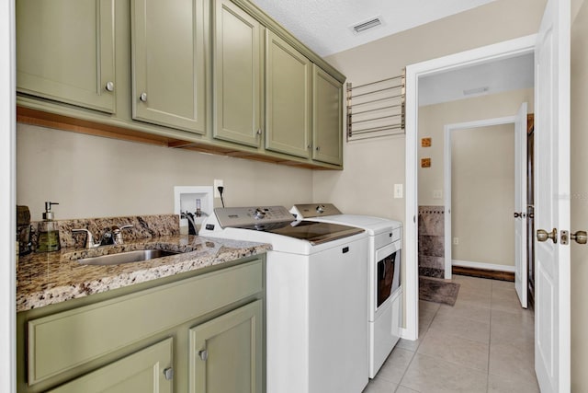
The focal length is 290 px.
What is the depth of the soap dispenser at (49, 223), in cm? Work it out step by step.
Edge pixels: (48, 201), (48, 252)
Physical size ~ 19.2 cm
Size in the image = 252 - 201 = 51 px
Depth = focal length * physical size / size in the image = 290 * 19.2 / 51 = 109.2 cm
